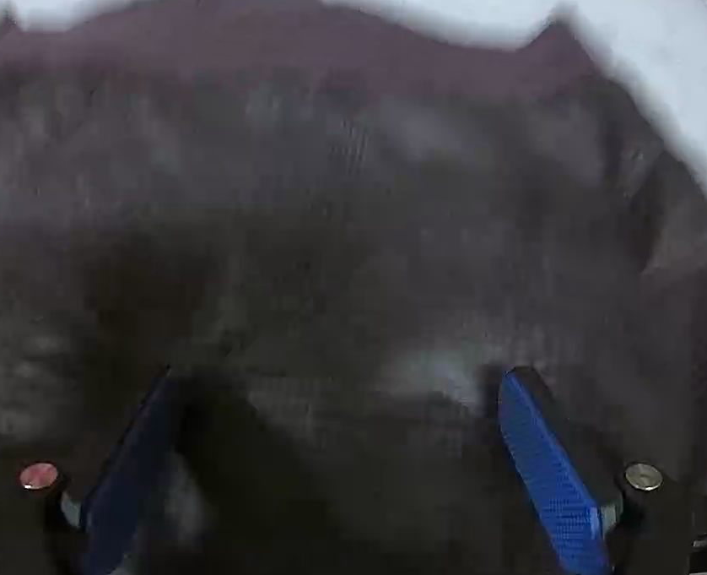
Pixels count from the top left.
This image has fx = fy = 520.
which nearer the spot at pixel (220, 390) or the jacket near (285, 225) - the spot at pixel (220, 390)
depth of the spot at pixel (696, 42) - 0.354 m
the jacket near (285, 225) distance from the spot at pixel (260, 181) - 0.022 m
the spot at pixel (139, 325) z distance from camera - 0.137 m
viewer distance to the spot at pixel (260, 181) - 0.171 m
the spot at pixel (179, 227) depth (from camera) - 0.157 m
